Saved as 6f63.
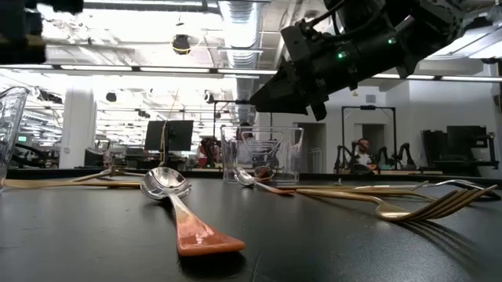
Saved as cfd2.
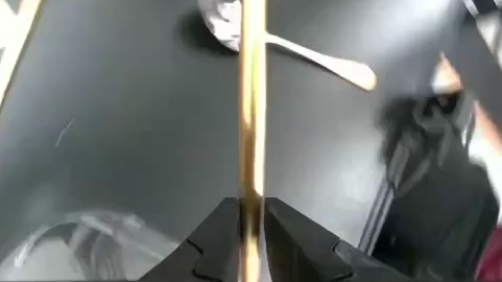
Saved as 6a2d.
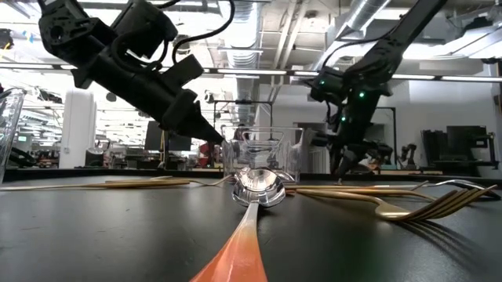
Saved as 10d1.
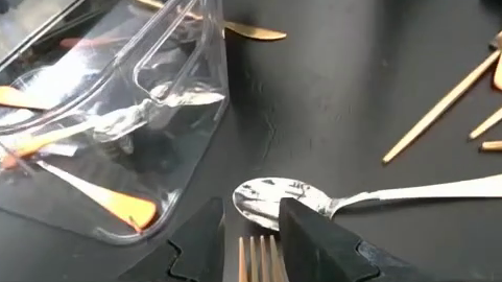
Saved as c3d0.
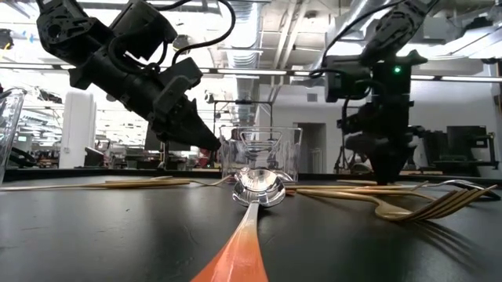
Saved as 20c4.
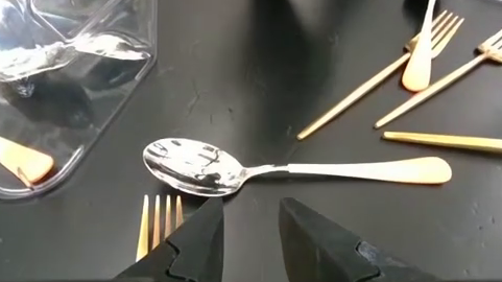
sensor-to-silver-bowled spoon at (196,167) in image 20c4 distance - 6.5 inches
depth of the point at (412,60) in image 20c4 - 10.3 inches
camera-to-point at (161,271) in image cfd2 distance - 2.3 inches
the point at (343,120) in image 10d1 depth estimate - 8.9 inches
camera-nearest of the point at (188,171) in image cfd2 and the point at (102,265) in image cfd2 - The point at (102,265) in image cfd2
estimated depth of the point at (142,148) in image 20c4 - 7.3 inches
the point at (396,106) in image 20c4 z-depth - 9.2 inches
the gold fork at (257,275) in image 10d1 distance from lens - 6.4 inches
